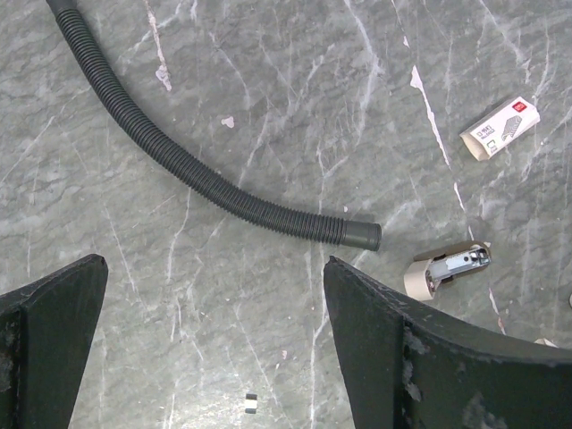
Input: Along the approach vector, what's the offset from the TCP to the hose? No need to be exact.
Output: Approx. 0.12 m.
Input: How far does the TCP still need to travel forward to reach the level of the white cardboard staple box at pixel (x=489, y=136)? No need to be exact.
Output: 0.18 m ahead.
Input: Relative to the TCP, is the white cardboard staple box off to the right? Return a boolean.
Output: True
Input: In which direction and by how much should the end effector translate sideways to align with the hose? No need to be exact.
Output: Roughly 0.08 m right for the hose.
